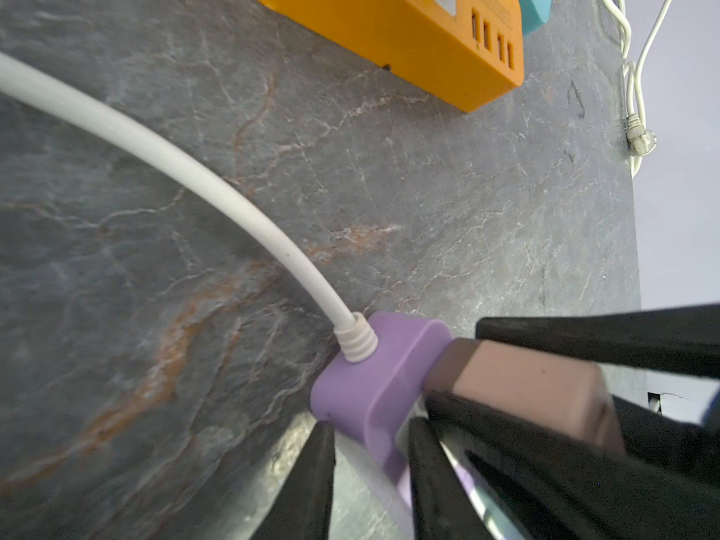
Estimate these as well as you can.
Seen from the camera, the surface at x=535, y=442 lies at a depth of 6.4 cm.
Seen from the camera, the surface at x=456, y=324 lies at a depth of 16.5 cm.
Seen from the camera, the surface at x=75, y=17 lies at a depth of 7.5 cm.
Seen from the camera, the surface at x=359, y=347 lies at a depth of 10.4 cm.
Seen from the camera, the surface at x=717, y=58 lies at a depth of 40.1 cm.
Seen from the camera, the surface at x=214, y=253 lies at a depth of 9.3 cm.
